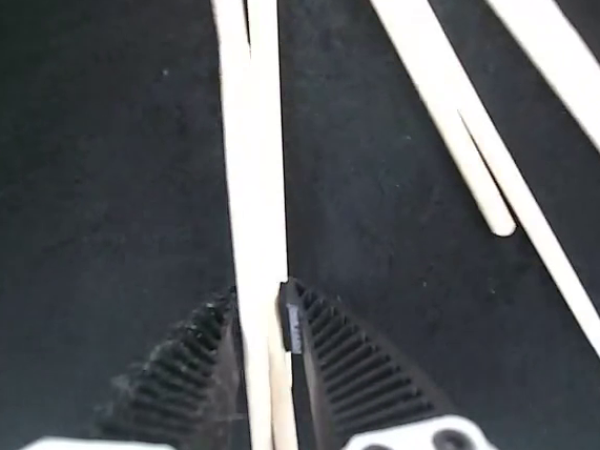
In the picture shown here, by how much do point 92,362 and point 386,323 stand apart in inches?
3.41

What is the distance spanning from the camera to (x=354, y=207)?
13.5cm

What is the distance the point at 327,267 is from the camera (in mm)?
139

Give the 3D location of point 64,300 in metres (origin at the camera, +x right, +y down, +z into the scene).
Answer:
(-0.063, 0.020, 0.129)

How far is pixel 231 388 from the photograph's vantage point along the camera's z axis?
0.11 metres

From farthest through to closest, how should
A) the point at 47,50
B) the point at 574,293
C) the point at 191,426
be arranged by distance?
1. the point at 574,293
2. the point at 47,50
3. the point at 191,426

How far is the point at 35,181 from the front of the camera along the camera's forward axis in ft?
0.39

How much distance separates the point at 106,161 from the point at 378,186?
0.07 metres

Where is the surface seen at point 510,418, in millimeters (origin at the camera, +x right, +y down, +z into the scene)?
(75, 69, 169)

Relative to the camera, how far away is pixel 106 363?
0.14 meters

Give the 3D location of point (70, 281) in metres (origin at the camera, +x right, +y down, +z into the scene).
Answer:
(-0.061, 0.015, 0.127)

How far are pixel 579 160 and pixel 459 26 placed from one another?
0.184 ft

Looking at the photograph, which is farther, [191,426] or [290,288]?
[290,288]

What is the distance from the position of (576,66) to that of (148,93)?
0.12m

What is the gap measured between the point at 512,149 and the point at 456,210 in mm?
23

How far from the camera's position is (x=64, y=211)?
12.2cm

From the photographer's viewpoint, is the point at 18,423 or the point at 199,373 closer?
the point at 199,373

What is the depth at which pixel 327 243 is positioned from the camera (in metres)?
0.14

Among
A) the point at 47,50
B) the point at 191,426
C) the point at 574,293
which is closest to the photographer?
the point at 191,426

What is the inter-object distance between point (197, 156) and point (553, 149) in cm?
10.3

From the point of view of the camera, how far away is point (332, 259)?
0.14 m

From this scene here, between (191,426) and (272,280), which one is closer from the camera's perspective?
(191,426)

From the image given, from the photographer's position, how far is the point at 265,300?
12.7 centimetres
